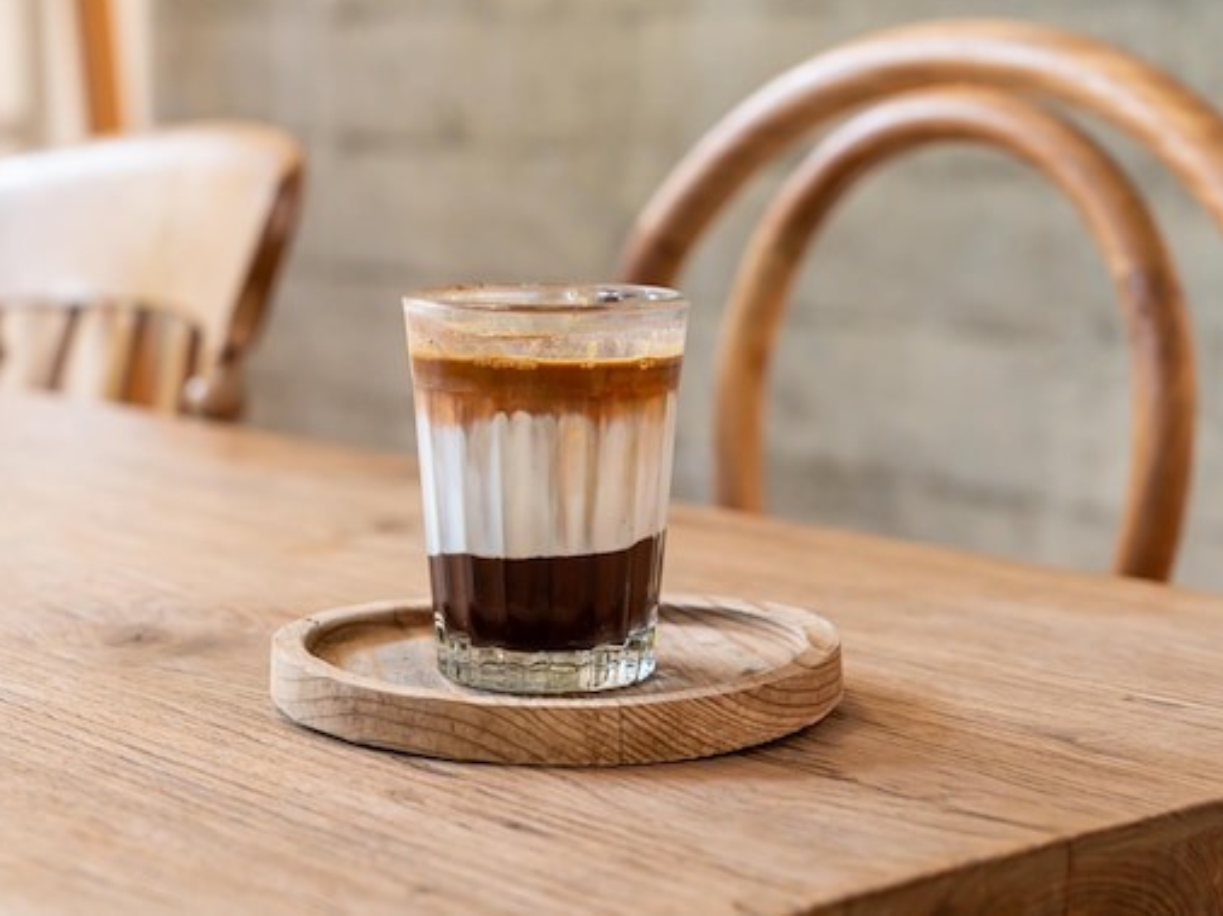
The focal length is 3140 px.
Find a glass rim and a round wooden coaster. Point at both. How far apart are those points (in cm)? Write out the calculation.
Glass rim: pixel (547, 298), depth ≈ 81.3 cm
Round wooden coaster: pixel (600, 728), depth ≈ 72.2 cm
Gap in the image plane ≈ 10.3 cm
Depth gap = 81.3 - 72.2 = 9.1 cm
Total distance = sqrt(gap in the image plane^2 + depth gap^2) = sqrt(10.3^2 + 9.1^2) = 13.7 cm
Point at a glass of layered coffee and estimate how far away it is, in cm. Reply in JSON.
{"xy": [545, 474], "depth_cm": 76.6}
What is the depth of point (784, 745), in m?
0.741
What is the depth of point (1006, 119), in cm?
118.2
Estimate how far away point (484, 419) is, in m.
0.774
